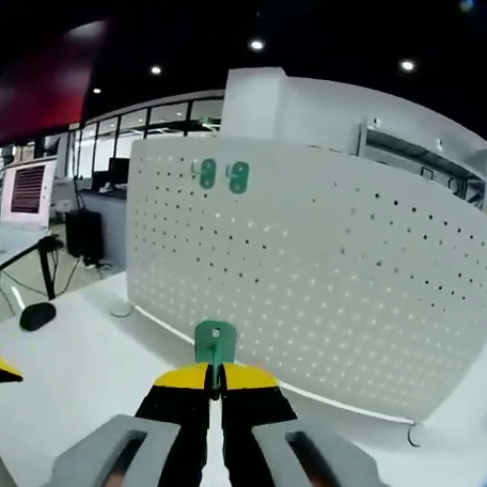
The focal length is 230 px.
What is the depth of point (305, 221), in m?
0.26
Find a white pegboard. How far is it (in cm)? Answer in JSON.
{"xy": [330, 283], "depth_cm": 26.3}
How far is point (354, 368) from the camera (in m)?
0.27
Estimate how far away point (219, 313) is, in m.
0.37
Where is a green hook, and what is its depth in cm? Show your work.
Position in the image: (215, 342)
Endpoints: (194, 354), (234, 354)
Apparent size = 234 - 194 = 40 px
Real size ~ 2.4 cm
Distance from the camera = focal length * real size / apparent size = 230 * 2.4 / 40 = 13.8 cm
